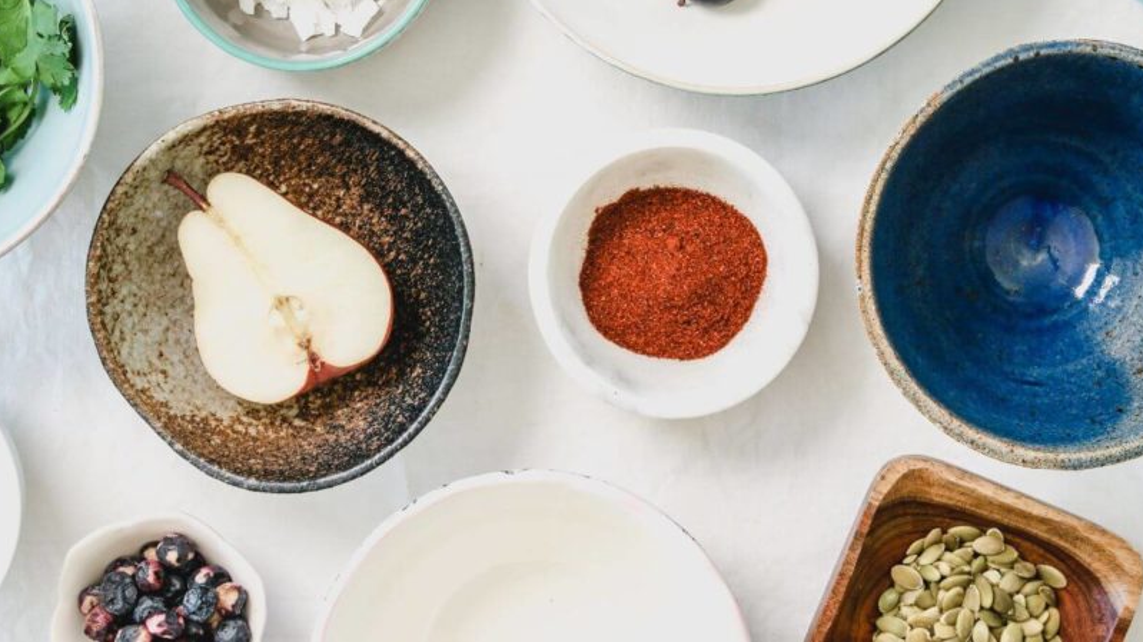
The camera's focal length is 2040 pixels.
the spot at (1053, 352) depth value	744 millimetres
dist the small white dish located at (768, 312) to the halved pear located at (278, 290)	180 millimetres
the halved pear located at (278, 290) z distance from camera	743 millimetres
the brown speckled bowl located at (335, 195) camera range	769 millimetres
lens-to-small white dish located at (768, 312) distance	753 millimetres
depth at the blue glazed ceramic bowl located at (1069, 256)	757 millimetres
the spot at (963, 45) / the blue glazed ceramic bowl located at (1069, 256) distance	88 millimetres
